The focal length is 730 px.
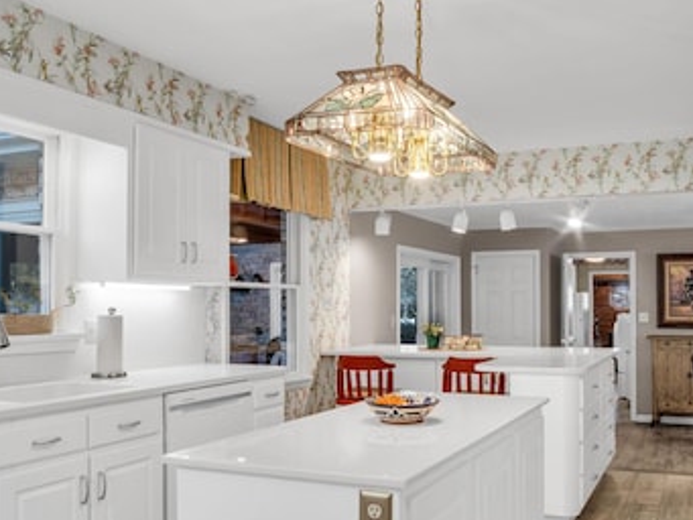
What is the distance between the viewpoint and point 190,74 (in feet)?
13.8

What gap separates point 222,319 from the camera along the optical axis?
464cm

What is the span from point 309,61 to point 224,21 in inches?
23.4

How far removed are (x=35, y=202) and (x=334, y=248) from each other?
2.65 meters

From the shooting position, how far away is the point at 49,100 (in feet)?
11.3

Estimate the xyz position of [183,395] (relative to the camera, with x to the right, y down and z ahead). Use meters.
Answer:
(-0.73, 0.62, 3.40)

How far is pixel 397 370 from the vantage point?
5.25m

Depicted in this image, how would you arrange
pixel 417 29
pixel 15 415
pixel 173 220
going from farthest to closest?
pixel 173 220, pixel 417 29, pixel 15 415

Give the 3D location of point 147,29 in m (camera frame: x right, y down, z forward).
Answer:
(-0.89, -1.05, 3.56)

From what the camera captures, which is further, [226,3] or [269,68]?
[269,68]

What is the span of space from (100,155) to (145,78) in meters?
0.53

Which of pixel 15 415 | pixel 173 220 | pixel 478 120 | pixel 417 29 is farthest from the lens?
pixel 478 120

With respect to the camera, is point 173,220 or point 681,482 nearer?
point 173,220

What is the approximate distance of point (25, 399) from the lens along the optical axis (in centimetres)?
294

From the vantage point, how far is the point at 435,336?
5598 millimetres

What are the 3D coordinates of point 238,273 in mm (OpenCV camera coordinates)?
(-708, 98, 5016)

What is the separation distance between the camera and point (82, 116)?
3.56 metres

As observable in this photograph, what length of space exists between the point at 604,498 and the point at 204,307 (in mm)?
2870

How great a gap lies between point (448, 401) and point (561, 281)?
21.3 feet

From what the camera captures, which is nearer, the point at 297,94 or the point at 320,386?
the point at 297,94

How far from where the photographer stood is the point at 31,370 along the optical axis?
345cm

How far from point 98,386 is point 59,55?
1500 millimetres

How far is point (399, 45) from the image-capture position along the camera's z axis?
3.58 metres
